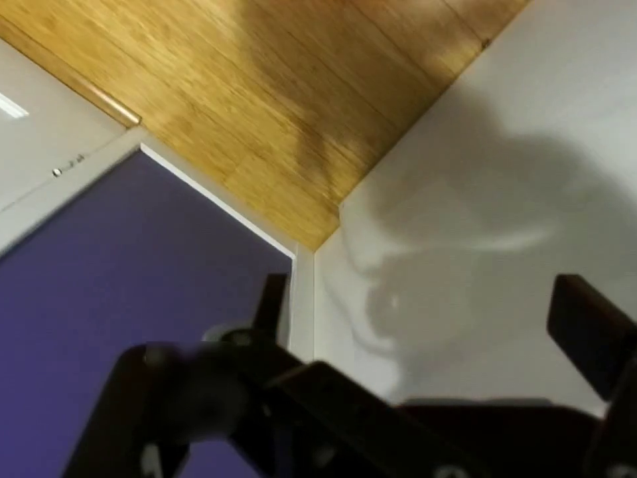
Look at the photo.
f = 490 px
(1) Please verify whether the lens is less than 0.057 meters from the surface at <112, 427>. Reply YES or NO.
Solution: NO
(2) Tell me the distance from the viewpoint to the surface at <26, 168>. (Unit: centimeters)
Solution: 85.7
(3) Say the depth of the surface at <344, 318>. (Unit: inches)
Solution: 38.5
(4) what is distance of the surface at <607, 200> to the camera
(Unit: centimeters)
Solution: 52.2
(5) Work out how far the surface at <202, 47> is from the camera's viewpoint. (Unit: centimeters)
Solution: 119.7
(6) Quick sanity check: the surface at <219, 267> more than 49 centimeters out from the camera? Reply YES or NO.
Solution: YES
